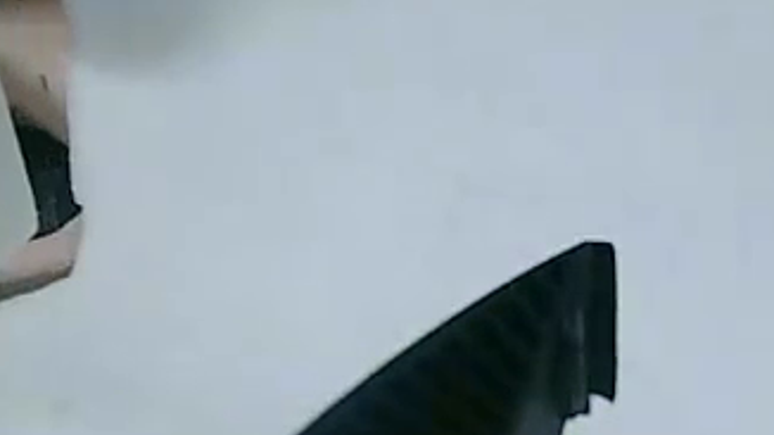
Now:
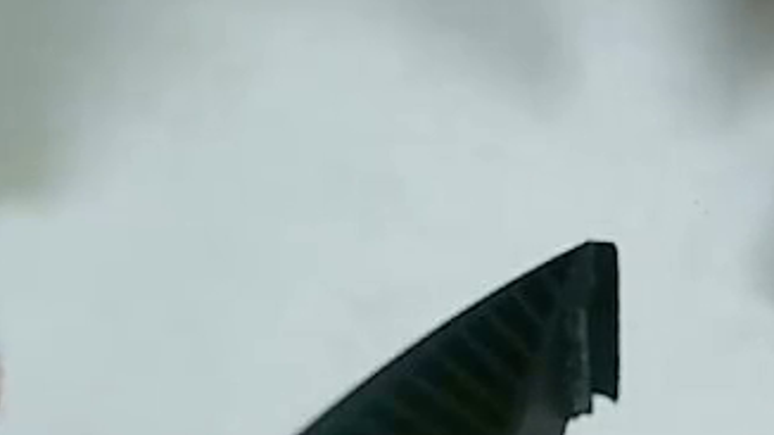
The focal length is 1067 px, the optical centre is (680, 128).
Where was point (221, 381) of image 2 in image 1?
[308, 249]
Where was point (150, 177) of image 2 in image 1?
[278, 57]
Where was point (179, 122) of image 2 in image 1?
[316, 9]
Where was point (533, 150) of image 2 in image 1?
[634, 57]
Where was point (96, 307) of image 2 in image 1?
[198, 175]
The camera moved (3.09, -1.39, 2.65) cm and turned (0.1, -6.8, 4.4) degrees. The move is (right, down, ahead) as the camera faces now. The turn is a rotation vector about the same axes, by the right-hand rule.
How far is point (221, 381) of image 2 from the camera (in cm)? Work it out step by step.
Match in image 1: (308, 249)
Lens distortion: small
With the camera's turn undone = (308, 249) rotated by (-0.1, 6.8, -4.4) degrees = (455, 269)
Shift in x = 455 - 221 = 234 px
Pixels from centre = 455 - 680 = -225 px
Depth = (focal length · move right - pixels from centre · move ahead) / shift = (1067 · 3.09 - (-225) · 2.65) / 234 = (3297.03 - (-596.25)) / 234 = 3893.28 / 234 = 16.6 cm
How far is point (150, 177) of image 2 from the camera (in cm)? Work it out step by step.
Match in image 1: (278, 57)
Lens distortion: small
With the camera's turn undone = (278, 57) rotated by (-0.1, 6.8, -4.4) degrees = (413, 87)
Shift in x = 413 - 150 = 263 px
Pixels from centre = 413 - 680 = -267 px
Depth = (focal length · move right - pixels from centre · move ahead) / shift = (1067 · 3.09 - (-267) · 2.65) / 263 = (3297.03 - (-707.55)) / 263 = 4004.58 / 263 = 15.2 cm
